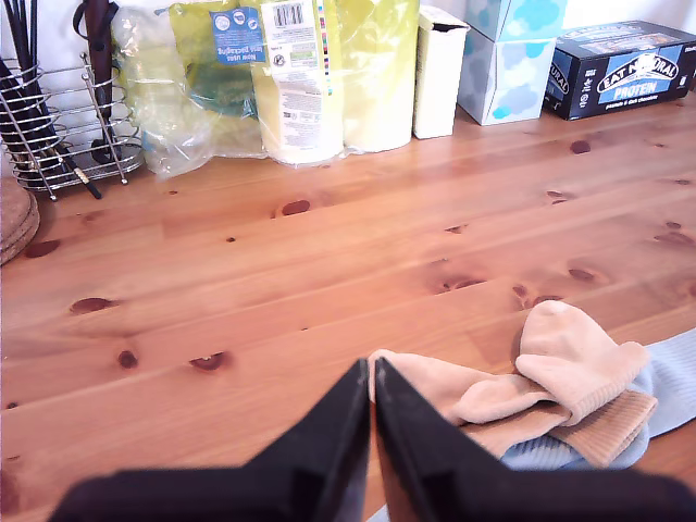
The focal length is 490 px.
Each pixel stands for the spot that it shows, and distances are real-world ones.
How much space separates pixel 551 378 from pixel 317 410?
245 mm

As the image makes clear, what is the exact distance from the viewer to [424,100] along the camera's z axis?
688 mm

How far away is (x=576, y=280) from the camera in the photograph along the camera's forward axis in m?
0.477

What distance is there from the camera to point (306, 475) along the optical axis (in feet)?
0.217

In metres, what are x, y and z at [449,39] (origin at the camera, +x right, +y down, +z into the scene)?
(0.121, -0.292, 0.635)

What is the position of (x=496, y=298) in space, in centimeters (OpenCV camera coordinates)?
(13.2, 2.9, 46.1)

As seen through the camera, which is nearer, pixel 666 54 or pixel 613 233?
pixel 613 233

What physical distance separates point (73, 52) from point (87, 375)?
418 millimetres

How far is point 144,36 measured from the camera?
0.583 m

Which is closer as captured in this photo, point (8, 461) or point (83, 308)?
point (8, 461)

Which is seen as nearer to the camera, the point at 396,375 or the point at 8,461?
the point at 396,375

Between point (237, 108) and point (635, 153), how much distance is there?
20.97 inches

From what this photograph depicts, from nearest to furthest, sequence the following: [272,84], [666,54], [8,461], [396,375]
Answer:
[396,375]
[8,461]
[272,84]
[666,54]

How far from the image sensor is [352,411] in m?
0.100

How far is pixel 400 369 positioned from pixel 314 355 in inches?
3.68

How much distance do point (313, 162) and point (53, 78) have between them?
1.075ft

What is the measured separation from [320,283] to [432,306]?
11.2 centimetres

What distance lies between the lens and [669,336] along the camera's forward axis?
41.9 centimetres

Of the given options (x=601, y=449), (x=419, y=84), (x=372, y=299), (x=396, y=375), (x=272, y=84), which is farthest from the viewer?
(x=419, y=84)

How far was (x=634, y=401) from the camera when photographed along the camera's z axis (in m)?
0.323

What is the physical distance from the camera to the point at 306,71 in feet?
1.912

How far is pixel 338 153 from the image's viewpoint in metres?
0.691

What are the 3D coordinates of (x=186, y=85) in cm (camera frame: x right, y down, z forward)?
(-20.6, -22.1, 60.2)
